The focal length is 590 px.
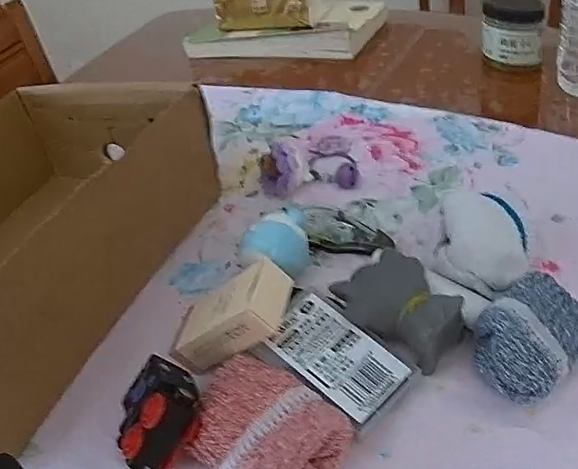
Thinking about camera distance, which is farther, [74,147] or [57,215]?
[74,147]

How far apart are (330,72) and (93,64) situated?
401 mm

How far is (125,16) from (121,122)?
5.320 ft

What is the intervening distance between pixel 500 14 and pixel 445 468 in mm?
499

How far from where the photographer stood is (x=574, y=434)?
10.98 inches

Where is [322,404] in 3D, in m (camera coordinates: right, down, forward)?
(0.017, 0.086, 0.289)

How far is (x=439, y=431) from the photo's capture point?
0.296 metres

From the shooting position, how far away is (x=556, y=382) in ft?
0.933

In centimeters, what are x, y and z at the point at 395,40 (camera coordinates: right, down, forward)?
(13.2, -25.4, 72.3)

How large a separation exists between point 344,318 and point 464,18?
596mm

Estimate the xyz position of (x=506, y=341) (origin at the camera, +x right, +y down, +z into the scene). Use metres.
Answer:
(0.113, 0.052, 0.286)

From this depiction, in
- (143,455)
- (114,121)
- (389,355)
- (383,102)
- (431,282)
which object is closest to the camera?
(143,455)

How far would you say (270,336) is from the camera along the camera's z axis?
0.335 metres

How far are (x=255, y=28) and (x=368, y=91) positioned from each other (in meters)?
0.219

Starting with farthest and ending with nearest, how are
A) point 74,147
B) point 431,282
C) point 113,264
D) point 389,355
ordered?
point 74,147
point 113,264
point 431,282
point 389,355

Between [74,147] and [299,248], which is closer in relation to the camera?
[299,248]

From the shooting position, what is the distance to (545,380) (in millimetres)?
281

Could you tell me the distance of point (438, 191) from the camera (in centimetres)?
45.9

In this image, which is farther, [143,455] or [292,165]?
[292,165]

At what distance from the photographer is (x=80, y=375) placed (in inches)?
14.59

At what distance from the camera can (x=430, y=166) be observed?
19.18 inches

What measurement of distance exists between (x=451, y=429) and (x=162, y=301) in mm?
220

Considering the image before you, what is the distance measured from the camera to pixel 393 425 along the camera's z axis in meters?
0.304
